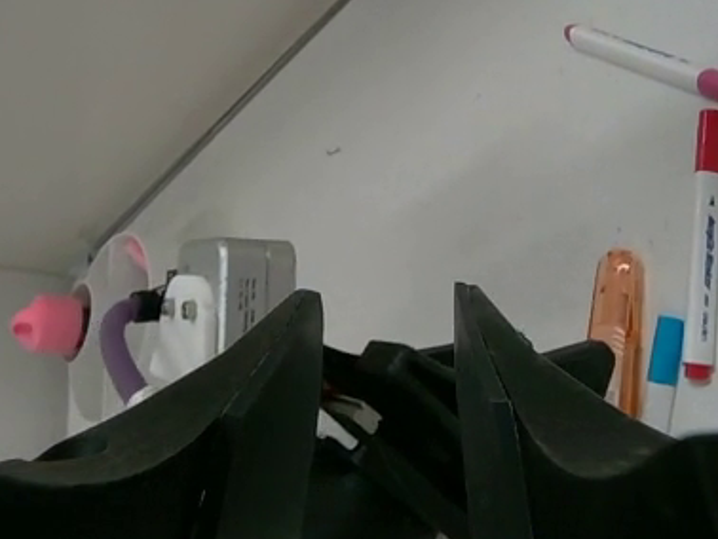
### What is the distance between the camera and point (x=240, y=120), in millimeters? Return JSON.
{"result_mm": 699}

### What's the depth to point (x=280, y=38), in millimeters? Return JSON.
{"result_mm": 672}

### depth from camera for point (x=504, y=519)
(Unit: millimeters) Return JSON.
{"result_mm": 71}

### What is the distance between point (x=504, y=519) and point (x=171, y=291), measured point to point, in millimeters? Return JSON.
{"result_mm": 165}

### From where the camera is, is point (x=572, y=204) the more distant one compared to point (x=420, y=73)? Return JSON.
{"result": false}

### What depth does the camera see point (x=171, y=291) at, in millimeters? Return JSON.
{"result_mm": 220}

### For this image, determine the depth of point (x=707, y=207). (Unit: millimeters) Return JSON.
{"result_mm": 328}

